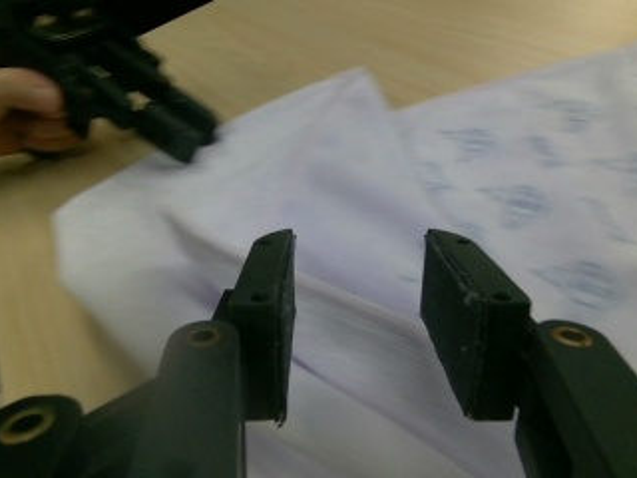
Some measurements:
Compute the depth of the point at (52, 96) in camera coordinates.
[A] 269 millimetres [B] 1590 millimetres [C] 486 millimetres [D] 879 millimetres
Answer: [A]
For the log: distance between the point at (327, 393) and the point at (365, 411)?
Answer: 16 millimetres.
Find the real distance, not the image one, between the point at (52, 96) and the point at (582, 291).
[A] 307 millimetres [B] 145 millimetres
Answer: [A]
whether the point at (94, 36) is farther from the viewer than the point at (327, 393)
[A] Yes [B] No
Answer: [A]
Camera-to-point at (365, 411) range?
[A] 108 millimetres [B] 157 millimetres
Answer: [B]
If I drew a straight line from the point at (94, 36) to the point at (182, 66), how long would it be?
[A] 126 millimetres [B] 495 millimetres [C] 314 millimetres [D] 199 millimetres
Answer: [A]
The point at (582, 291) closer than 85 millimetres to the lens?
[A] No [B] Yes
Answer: [A]
